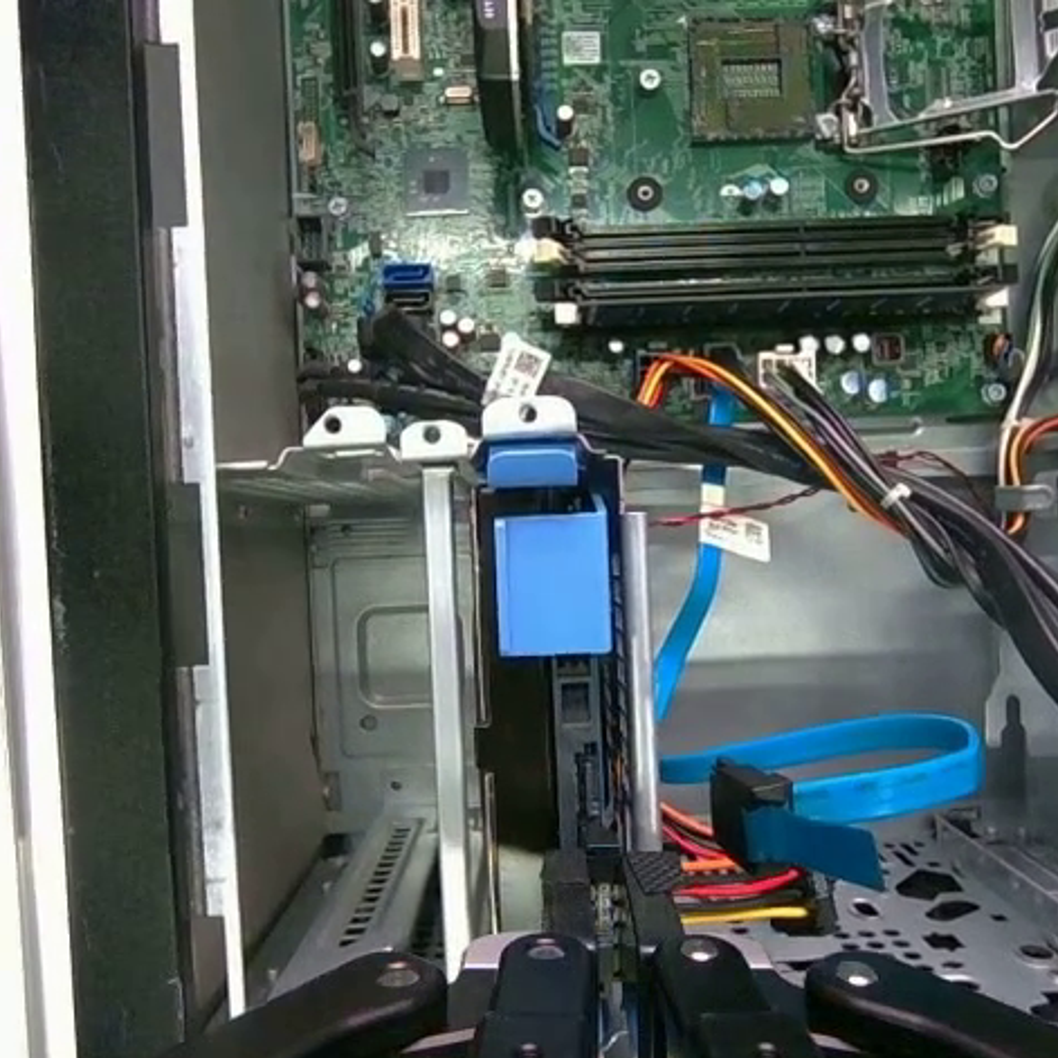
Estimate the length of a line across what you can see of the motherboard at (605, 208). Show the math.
Real span ≈ 24.4 cm
Endpoints: (295, 208), (1002, 208)
Span in pixels = 1002 - 295 = 707 px
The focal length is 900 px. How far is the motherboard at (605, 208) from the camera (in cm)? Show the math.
Depth = focal length · real span / span in pixels = 900 · 24.4 / 707 = 31.1 cm
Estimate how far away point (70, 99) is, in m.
0.15
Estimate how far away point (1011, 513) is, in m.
0.29
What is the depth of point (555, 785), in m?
0.17
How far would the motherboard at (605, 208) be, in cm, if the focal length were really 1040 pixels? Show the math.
Depth = focal length · real span / span in pixels = 1040 · 24.4 / 707 = 35.9 cm
